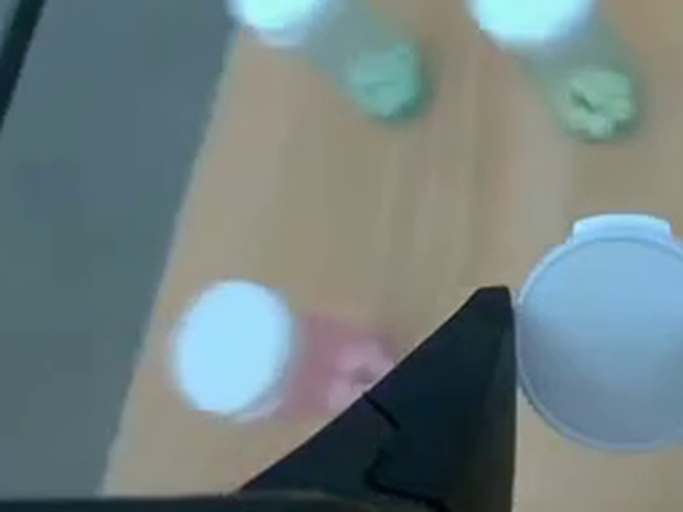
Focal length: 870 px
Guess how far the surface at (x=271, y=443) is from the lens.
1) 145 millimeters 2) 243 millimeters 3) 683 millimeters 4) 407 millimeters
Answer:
2
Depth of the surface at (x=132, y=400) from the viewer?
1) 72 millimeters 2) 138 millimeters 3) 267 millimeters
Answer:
3
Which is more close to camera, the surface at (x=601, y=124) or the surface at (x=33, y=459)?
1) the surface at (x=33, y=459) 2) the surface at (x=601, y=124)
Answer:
2
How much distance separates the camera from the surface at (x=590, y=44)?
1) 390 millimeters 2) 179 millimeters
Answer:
2
